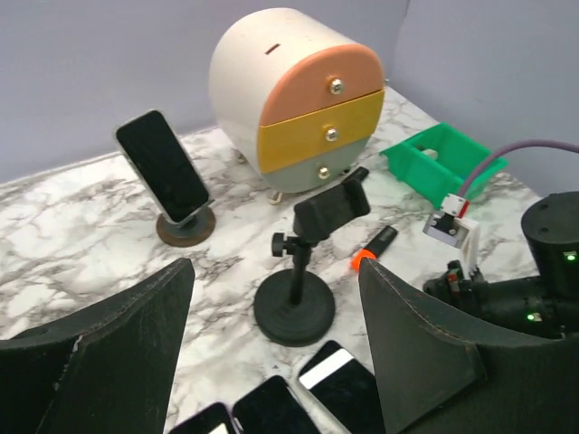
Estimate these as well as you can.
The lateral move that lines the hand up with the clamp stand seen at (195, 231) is 14.5 cm left.
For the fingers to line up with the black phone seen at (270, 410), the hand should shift 1.9 cm left.
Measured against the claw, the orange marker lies right.
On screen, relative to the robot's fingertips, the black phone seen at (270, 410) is lower.
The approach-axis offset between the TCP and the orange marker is 25.5 cm.
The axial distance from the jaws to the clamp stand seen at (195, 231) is 26.5 cm.
